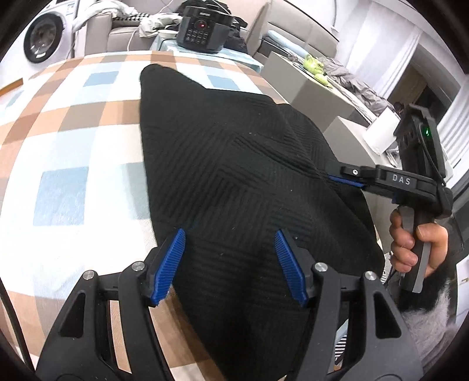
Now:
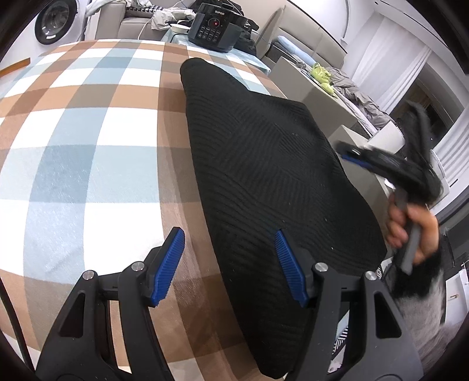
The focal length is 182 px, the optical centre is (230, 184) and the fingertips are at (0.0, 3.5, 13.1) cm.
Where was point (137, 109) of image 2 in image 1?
[125, 125]
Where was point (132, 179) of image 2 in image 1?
[124, 197]
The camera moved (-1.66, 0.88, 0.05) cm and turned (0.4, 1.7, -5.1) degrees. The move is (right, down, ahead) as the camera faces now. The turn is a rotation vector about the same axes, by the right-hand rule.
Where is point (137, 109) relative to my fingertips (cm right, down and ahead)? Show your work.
Same point in image 1: (125, 125)
Lens distortion: too large to triangulate
Depth: about 19.9 cm
Right of the camera: about -12.0 cm
Down from the camera: about -9.8 cm
Offset = (right, down, depth) - fingertips = (-12.0, -9.8, 19.9) - (0.0, 3.5, 13.1) = (-12.0, -13.3, 6.8) cm
Between the fingers? no
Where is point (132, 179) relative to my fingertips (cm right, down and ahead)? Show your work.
Same point in image 1: (124, 197)
Lens distortion: too large to triangulate
Depth: about 14.7 cm
Right of the camera: about -8.8 cm
Down from the camera: about -0.5 cm
Offset = (right, down, depth) - fingertips = (-8.8, -0.5, 14.7) - (0.0, 3.5, 13.1) = (-8.8, -4.0, 1.6) cm
Between the fingers? no
